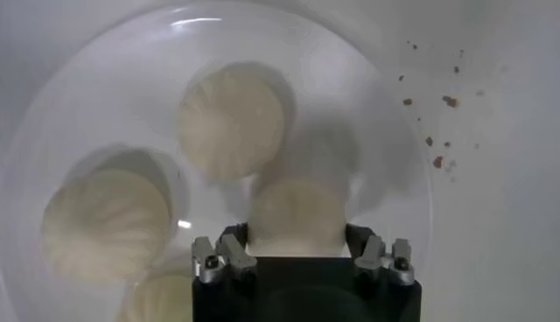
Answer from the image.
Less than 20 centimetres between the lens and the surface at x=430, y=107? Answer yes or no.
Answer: No
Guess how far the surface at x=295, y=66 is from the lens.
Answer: 23.0 centimetres
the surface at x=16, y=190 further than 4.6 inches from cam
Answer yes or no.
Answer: Yes
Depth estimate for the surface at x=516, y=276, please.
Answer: 27.5 centimetres
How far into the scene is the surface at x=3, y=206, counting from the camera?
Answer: 21.8 centimetres
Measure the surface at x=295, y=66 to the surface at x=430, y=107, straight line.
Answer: 13.0 centimetres
